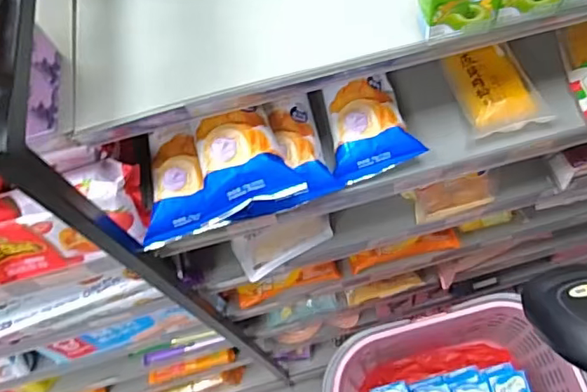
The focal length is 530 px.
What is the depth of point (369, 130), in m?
0.592
